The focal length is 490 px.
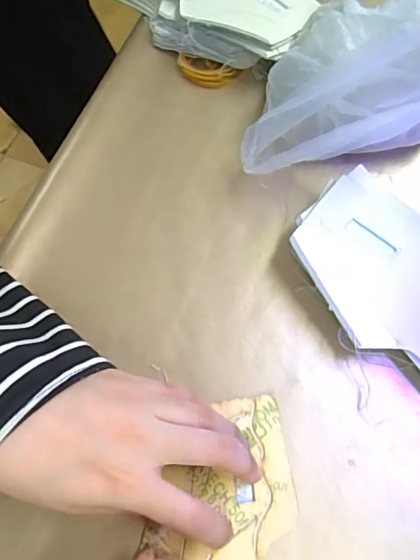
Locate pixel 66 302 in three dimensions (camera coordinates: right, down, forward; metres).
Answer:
(-0.097, 0.014, 0.335)

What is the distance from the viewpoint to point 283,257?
338 mm

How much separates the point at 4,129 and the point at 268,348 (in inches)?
44.71

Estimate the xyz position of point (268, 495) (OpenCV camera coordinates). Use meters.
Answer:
(0.034, 0.124, 0.292)

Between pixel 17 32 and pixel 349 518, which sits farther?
pixel 17 32

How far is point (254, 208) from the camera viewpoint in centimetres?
35.5

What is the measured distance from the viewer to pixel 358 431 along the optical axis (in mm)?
302

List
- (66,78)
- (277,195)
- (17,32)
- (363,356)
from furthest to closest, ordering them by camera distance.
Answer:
(66,78), (17,32), (277,195), (363,356)

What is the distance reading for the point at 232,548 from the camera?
285 millimetres

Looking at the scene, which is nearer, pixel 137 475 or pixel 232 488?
pixel 137 475

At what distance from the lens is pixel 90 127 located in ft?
1.260

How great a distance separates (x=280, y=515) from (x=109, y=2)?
1373 mm

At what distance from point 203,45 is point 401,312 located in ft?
0.825

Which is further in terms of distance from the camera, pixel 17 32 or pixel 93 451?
pixel 17 32

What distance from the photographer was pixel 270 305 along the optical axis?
33.1 centimetres

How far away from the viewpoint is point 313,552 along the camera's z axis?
0.284 metres

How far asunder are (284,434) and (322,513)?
4.7 cm

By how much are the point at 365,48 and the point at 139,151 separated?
179mm

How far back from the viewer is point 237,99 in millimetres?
383

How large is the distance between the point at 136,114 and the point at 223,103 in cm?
7.0

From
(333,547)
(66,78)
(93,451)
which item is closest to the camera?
(93,451)

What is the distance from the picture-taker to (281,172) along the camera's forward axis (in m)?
0.360

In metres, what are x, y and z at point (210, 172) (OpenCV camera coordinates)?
(0.001, -0.082, 0.367)
